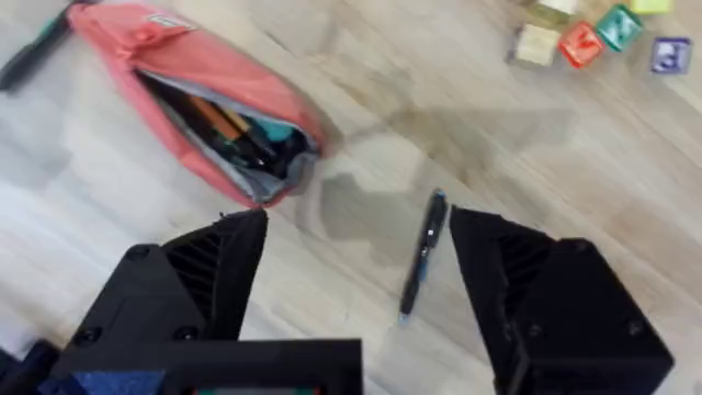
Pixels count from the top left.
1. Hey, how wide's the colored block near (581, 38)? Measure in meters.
About 0.029 meters
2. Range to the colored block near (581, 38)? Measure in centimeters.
About 33.6 centimeters
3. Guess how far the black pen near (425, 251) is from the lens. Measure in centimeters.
About 39.9 centimeters
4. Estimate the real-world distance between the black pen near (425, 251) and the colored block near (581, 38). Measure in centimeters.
About 23.2 centimeters
